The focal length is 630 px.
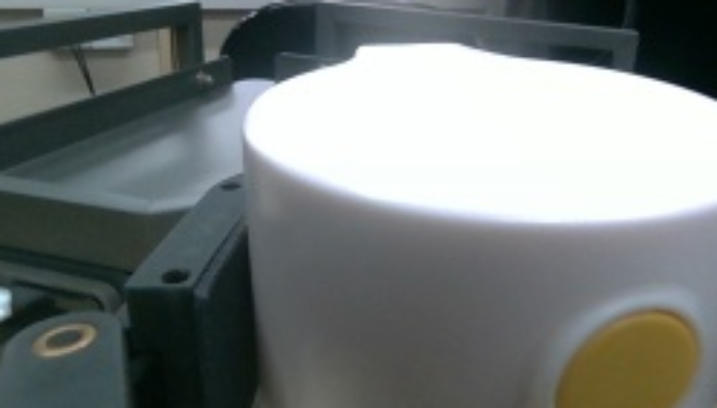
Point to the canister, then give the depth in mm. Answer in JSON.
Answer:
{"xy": [495, 241], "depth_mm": 54}

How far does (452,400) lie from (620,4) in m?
1.673

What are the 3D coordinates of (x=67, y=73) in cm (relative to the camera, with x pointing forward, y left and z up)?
(145.7, 65.0, 29.5)

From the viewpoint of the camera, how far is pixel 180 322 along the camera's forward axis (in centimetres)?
7.4

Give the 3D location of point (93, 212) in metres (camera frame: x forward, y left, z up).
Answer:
(0.182, 0.073, -0.002)

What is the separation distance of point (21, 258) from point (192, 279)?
148 mm

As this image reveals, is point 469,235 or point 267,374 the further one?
point 267,374

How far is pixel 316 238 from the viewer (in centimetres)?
6.2

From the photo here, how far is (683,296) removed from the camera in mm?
59

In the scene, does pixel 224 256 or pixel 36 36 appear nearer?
pixel 224 256

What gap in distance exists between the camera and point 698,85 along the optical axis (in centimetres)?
142.0

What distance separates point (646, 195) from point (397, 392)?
3.1cm

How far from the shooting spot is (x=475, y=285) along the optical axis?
5.6 centimetres

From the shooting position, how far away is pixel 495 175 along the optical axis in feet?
0.196

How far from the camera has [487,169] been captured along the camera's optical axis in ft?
0.201

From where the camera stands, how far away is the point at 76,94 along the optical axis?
4.871ft

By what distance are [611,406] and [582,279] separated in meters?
0.016
